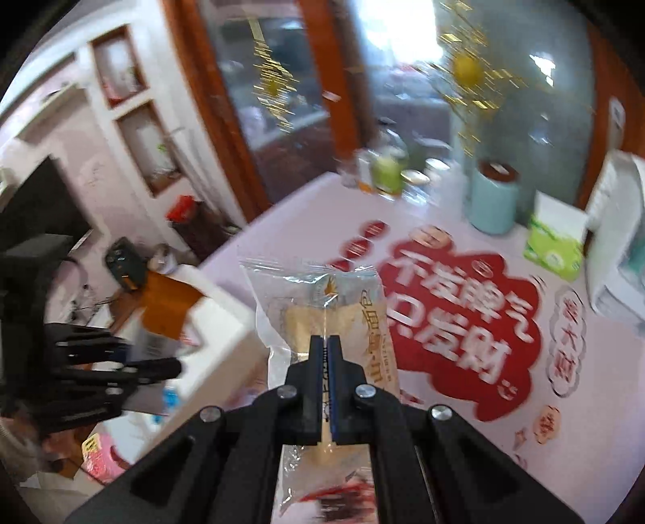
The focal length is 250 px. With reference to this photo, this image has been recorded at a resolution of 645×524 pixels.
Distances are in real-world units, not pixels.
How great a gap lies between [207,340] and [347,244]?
327 mm

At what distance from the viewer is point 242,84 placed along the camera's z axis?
71.9cm

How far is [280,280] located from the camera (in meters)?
0.15

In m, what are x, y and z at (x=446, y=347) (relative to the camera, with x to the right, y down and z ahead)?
(0.172, 0.099, 0.307)

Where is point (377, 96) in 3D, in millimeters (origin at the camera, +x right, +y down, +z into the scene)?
(135, -454, 486)

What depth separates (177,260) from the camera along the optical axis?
1.33 m

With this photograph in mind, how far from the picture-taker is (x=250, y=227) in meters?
0.62

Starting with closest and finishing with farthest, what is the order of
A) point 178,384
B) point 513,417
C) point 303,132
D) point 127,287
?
point 513,417 → point 178,384 → point 303,132 → point 127,287

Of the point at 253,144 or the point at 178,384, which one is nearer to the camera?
the point at 178,384

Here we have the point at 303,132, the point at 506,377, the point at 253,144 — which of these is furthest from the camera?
the point at 253,144

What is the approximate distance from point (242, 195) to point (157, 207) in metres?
0.63

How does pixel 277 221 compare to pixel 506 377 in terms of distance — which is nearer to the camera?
pixel 506 377

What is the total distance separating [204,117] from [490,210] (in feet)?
4.02

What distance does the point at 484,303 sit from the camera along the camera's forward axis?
0.33m

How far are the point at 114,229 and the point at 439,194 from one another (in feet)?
5.78

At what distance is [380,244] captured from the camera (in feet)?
1.55

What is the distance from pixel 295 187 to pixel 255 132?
312 mm

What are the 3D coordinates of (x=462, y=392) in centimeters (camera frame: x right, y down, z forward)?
(18.0, 14.9, 25.7)

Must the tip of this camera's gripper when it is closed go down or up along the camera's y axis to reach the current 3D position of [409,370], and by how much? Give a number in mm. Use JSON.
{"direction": "down", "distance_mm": 88}

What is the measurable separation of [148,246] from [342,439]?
182.0 cm

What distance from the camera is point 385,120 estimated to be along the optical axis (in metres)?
0.45

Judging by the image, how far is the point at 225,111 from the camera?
2.897 ft

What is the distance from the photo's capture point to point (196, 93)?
0.80 meters

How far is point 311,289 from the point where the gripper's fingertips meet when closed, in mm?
38

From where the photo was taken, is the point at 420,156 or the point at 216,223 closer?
the point at 420,156

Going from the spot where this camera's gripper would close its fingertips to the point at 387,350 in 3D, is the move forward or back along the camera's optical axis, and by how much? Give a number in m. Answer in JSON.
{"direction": "forward", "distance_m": 0.021}

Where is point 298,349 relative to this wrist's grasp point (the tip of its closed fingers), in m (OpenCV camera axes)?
(-0.015, 0.005, 0.008)
